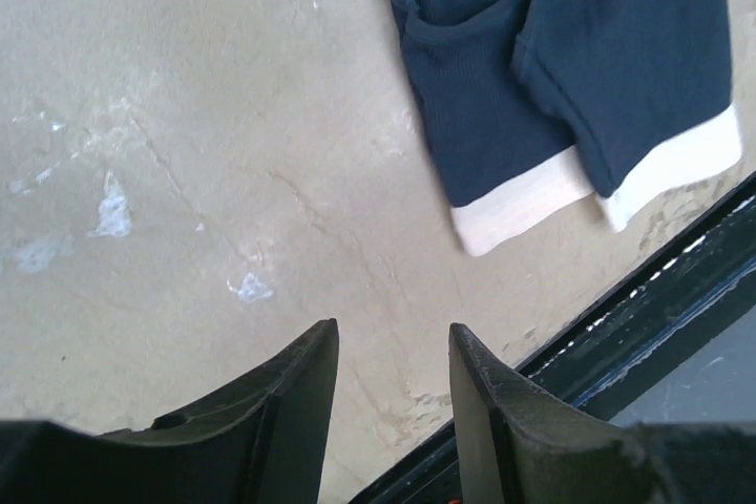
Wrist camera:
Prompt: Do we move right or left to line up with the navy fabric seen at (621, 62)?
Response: Right

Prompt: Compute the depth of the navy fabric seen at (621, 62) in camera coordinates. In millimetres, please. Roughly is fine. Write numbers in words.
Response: Two hundred twenty-six millimetres

